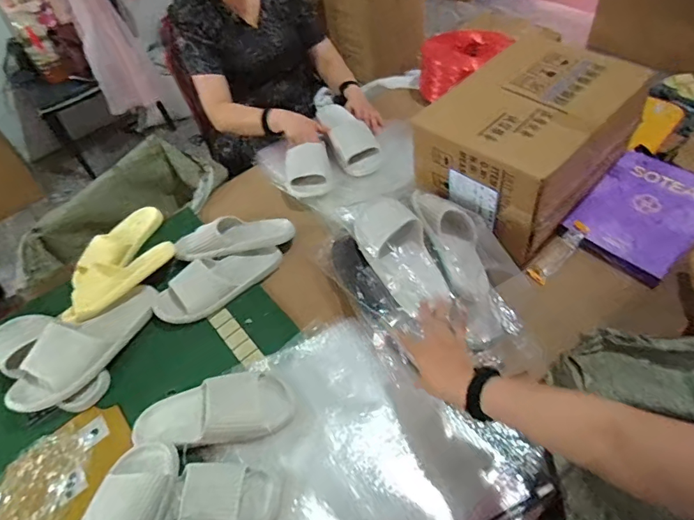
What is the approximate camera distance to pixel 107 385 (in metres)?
0.823

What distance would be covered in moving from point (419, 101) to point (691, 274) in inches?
28.78

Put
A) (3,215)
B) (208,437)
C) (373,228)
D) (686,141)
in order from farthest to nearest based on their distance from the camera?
(3,215) > (686,141) > (373,228) > (208,437)

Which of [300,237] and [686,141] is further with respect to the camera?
[686,141]

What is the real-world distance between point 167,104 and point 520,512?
7.146ft

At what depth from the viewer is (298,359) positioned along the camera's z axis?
792 mm

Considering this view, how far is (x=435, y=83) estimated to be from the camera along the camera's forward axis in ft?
3.738

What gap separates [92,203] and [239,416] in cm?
71.1

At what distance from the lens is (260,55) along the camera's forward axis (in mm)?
1164

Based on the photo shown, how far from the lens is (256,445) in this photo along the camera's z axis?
0.699 metres

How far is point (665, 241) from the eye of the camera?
783 millimetres

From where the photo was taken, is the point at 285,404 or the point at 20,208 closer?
the point at 285,404

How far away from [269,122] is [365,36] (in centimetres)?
116.2

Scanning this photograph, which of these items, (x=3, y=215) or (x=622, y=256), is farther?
(x=3, y=215)

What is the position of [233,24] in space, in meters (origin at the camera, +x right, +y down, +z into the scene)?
(-0.283, -0.600, 1.116)

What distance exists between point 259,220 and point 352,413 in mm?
463

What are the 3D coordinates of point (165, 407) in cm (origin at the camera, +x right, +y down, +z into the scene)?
(-28.8, 23.4, 74.3)

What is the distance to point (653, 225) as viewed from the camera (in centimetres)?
79.8

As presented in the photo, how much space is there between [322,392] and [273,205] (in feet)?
1.534

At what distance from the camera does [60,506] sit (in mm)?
715

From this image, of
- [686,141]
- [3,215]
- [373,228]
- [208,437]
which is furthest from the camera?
[3,215]

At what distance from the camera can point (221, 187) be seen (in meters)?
1.093

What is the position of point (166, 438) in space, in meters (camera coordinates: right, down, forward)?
(-0.276, 0.274, 0.718)
